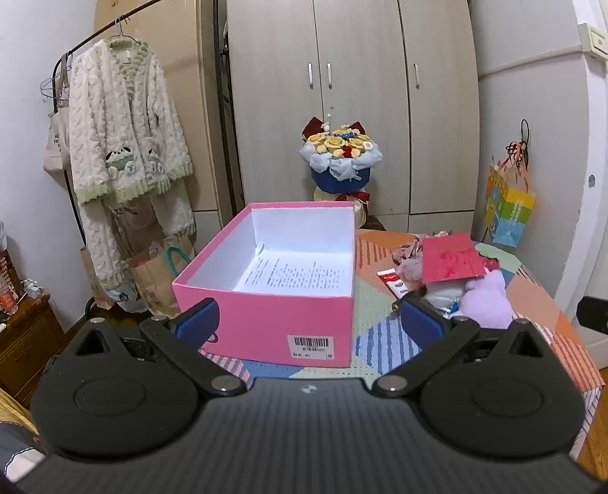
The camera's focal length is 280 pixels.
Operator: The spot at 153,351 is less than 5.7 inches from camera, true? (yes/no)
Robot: yes
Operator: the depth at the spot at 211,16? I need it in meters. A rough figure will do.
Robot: ~1.05 meters
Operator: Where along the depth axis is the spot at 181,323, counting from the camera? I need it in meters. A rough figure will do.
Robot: ~0.10 meters
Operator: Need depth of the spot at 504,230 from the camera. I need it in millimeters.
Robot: ~754 millimeters
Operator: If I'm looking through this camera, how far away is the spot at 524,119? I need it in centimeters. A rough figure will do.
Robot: ~70 centimeters
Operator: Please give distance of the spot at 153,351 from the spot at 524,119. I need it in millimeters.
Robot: ~1102 millimeters
